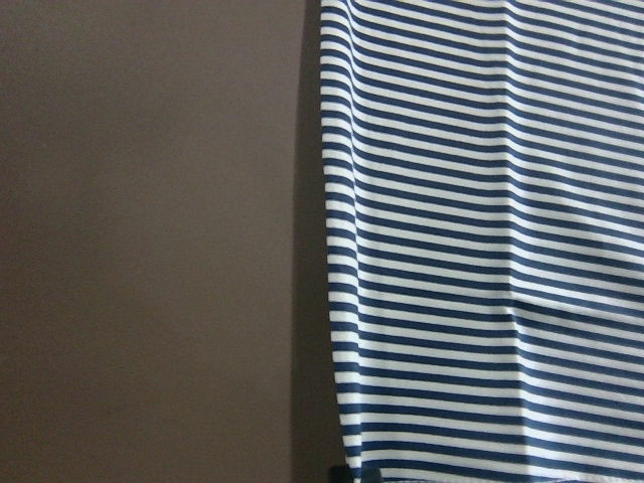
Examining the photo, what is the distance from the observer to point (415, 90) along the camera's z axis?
0.21 metres

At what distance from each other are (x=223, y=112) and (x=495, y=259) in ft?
0.42

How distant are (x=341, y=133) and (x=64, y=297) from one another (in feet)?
0.40

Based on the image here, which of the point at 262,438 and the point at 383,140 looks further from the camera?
the point at 383,140

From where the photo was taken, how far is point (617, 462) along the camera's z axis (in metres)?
0.20

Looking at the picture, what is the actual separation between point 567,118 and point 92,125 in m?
0.21

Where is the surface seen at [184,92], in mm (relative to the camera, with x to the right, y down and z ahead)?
(-55, -61, 186)

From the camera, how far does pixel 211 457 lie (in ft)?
0.55

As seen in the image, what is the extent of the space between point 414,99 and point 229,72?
3.20 inches

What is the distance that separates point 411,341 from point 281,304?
5.5 centimetres

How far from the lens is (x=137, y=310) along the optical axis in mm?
172

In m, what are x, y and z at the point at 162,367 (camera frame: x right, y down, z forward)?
(-0.058, 0.045, 0.170)

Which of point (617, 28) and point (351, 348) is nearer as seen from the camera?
point (351, 348)

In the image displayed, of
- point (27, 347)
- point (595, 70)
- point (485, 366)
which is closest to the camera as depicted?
point (27, 347)

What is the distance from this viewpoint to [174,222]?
0.18 metres

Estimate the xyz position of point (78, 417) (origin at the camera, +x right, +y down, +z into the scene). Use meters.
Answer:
(-0.086, 0.061, 0.165)

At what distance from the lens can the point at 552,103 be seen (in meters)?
0.22

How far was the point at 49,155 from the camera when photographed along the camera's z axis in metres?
0.18

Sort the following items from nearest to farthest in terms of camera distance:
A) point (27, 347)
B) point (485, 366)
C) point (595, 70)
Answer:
point (27, 347)
point (485, 366)
point (595, 70)

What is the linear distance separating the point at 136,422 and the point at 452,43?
0.21 metres

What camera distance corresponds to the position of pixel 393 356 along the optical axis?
18.6 cm

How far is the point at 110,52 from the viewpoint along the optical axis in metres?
0.19

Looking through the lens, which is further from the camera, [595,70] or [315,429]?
[595,70]
